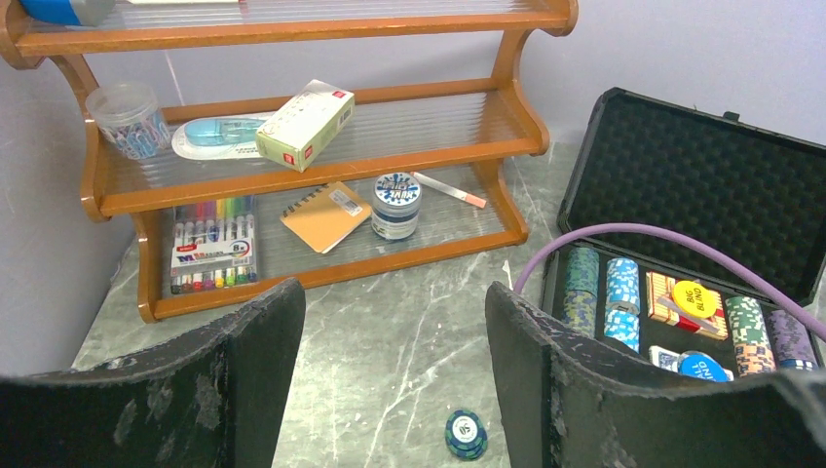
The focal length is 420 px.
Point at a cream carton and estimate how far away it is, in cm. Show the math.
Position in the image: (302, 127)
Opposite edges: (284, 104), (328, 144)
Size in the image = sqrt((328 - 284)^2 + (144 - 104)^2) = 59 px
True size ≈ 6.2 cm
Distance = focal length * true size / size in the image = 420 * 6.2 / 59 = 44.1 cm
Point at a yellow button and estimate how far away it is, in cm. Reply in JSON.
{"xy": [693, 296], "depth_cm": 50.2}
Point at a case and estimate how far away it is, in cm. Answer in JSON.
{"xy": [684, 171], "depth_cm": 56.3}
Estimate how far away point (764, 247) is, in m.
0.554
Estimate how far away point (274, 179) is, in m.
0.430
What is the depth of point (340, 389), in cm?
46.6
